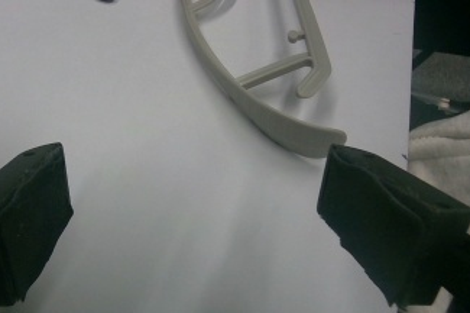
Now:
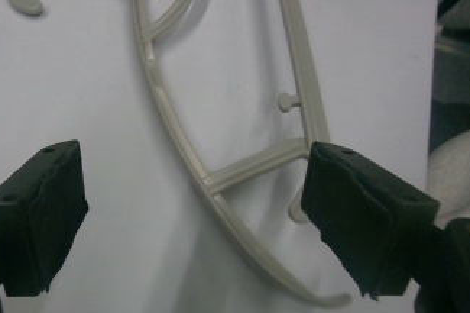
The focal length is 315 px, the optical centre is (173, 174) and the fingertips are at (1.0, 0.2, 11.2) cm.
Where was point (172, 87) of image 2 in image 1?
[207, 40]
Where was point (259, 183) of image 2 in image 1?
[276, 88]
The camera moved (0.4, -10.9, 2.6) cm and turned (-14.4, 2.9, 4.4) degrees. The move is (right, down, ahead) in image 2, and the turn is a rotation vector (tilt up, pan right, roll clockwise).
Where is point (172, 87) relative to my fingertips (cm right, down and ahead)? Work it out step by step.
Match in image 1: (207, 40)
Lens distortion: small
Corrected for the turn = (207, 40) rotated by (14.4, -2.9, -4.4) degrees = (180, -68)
Shift in y = -68 - 87 = -155 px
Pixels from centre = -68 - 174 = -242 px
Depth = (focal length * move down - pixels from centre * move ahead) / shift = (315 * (-10.9) - (-242) * 2.6) / (-155) = (-3433.5 - (-629.2)) / (-155) = -2804.3 / (-155) = 18.1 cm
Right of the camera = (x - centre x) * depth / focal length = (172 - 173) * 18.1 / 315 = -0.1 cm
Down from the camera = (y - centre y) * depth / focal length = (87 - 174) * 18.1 / 315 = -5.0 cm
Offset = (right, down, depth) - fingertips = (-0.1, -5.0, 18.1) - (1.0, 0.2, 11.2) = (-1.1, -5.2, 6.9) cm
Would the fingertips close on that exact spot? no
